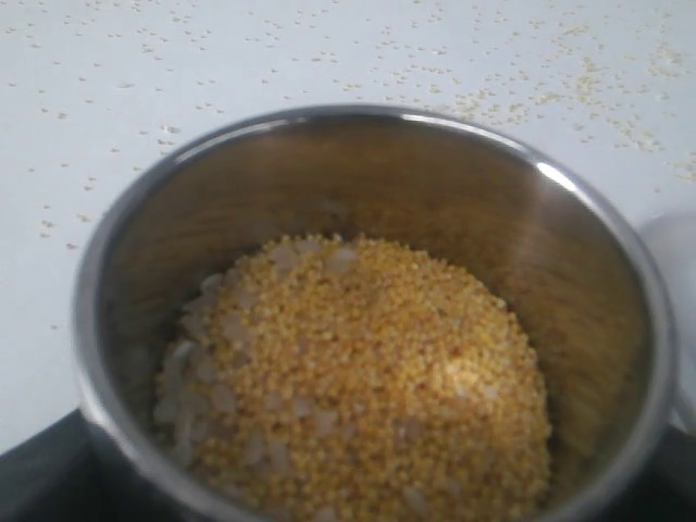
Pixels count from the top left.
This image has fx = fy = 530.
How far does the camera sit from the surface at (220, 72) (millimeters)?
232 millimeters.
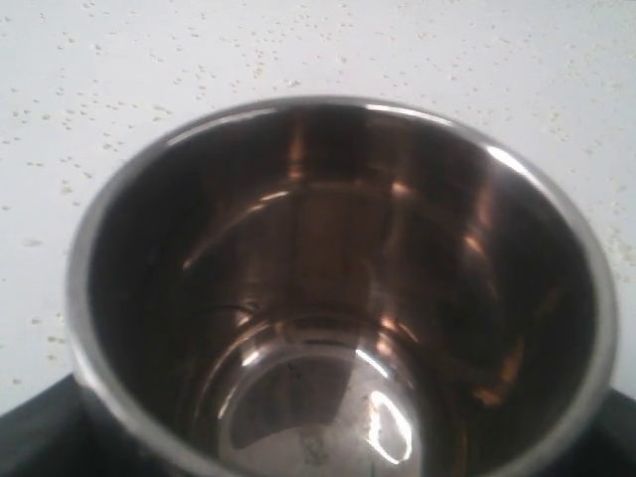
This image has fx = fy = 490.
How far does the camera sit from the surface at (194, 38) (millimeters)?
288 millimeters.
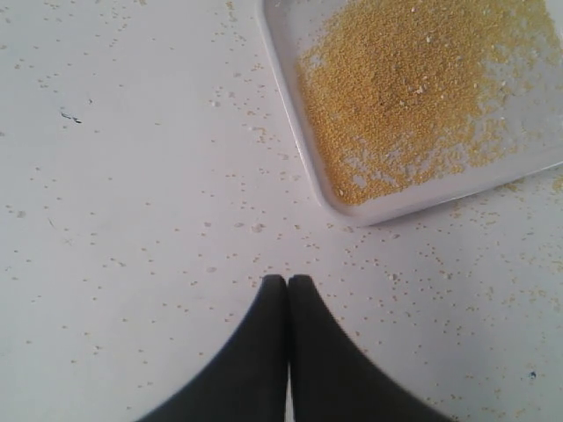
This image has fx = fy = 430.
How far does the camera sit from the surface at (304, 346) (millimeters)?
81 millimeters.
